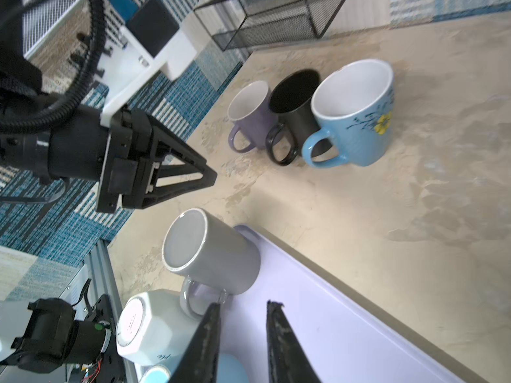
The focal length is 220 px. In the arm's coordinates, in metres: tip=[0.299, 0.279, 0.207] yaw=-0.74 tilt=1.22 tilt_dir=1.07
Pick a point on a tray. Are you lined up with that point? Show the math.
Tray: at (340, 321)
Spot straight below the gripper: (344, 353)
Offset right in the picture: about 0.004 m
Offset up in the picture: about 0.027 m
Picture right, in the arm's axes = (cos(yaw), sin(yaw)) = (cos(-0.74), sin(-0.74)) = (0.738, -0.674)
Picture up, in the arm's axes = (-sin(yaw), cos(yaw)) = (0.674, 0.738)
Move = offset right * picture right + offset up * picture up = 0.004 * (0.738, -0.674) + 0.027 * (0.674, 0.738) = (0.021, 0.017) m
Goal = tip + move = (0.299, 0.279) + (0.021, 0.017) = (0.320, 0.296) m
Length of the move = sqrt(0.021^2 + 0.017^2) = 0.027 m
Lined up (within 0.02 m)? 0.027 >= 0.02, so no
